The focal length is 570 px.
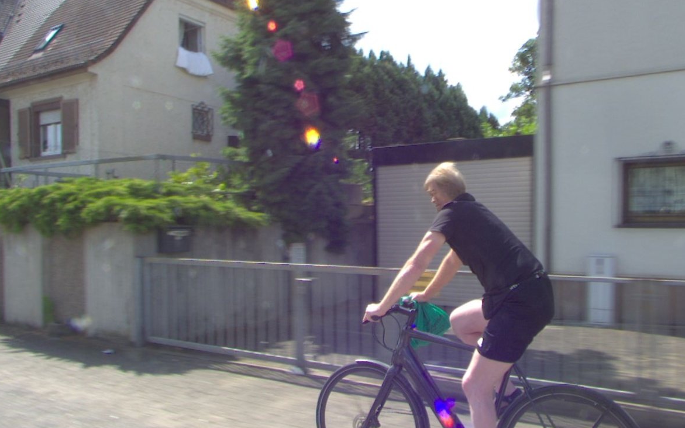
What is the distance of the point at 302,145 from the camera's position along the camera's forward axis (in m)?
8.84

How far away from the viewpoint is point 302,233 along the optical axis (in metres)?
9.05

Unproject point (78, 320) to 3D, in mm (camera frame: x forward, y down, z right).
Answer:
(7691, 1351, -3467)

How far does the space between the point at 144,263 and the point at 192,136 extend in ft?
35.8

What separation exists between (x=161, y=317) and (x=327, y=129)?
3666 millimetres

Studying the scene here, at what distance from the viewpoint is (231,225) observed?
794cm

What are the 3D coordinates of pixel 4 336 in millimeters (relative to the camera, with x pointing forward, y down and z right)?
(7625, 1539, -4384)

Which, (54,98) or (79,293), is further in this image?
(54,98)

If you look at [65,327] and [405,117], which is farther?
[405,117]

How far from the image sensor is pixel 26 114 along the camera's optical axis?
16659 millimetres

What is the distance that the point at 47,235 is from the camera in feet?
25.2

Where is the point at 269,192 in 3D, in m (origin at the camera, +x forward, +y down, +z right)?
(8.89, -0.32, -1.11)

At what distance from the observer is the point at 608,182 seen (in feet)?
25.9

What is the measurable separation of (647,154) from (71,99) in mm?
13840

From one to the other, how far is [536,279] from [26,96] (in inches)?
692

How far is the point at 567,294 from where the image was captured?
8.25 ft

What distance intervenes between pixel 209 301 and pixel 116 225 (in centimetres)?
154

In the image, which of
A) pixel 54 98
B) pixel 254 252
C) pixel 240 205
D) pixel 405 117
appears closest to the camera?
pixel 254 252

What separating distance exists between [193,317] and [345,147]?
4.02m

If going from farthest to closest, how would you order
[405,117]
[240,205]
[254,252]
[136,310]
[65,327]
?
[405,117]
[240,205]
[254,252]
[65,327]
[136,310]

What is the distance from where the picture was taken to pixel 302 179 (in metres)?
9.04

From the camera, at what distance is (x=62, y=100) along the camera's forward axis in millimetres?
15653

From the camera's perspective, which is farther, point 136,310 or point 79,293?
point 79,293
